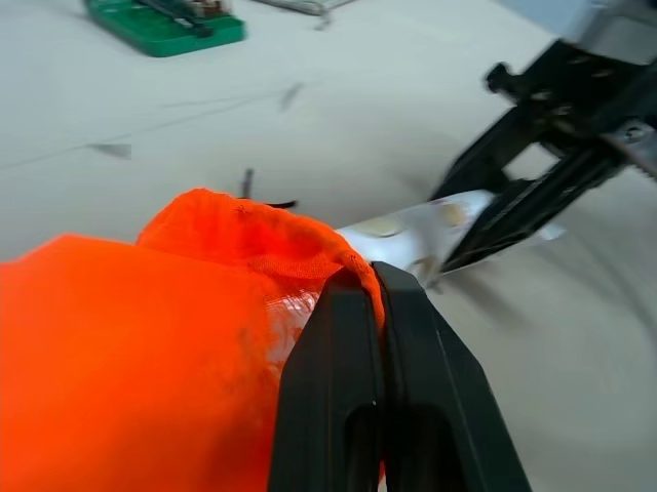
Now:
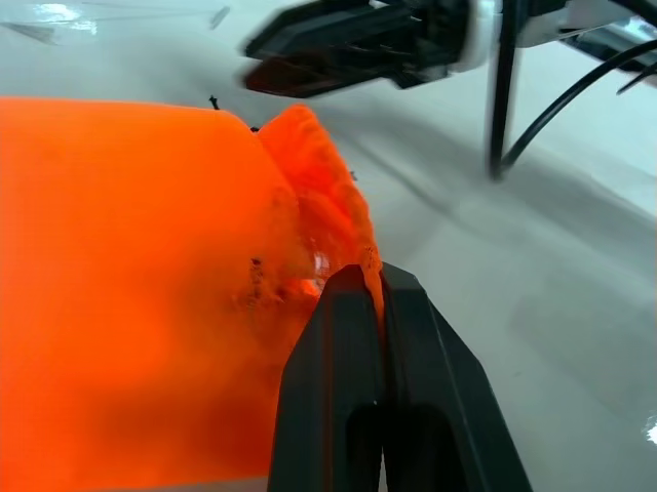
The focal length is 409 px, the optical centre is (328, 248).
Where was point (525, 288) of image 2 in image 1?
out of view
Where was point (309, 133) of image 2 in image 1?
moved
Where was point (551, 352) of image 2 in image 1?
out of view
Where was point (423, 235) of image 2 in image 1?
[526, 379]
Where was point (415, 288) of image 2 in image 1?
on the gripper
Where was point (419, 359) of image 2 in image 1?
on the gripper
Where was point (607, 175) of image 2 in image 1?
out of view
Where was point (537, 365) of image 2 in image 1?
out of view
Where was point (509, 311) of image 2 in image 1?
out of view
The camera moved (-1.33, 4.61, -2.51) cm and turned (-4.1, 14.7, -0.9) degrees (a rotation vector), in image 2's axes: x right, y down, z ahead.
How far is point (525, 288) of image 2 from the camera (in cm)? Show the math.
In image 1: out of view, so can't triangulate
Depth by eye ≈ 18.9 cm
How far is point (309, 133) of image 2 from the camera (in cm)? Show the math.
In image 1: it moved, so can't triangulate
Depth by eye ≈ 11.8 cm
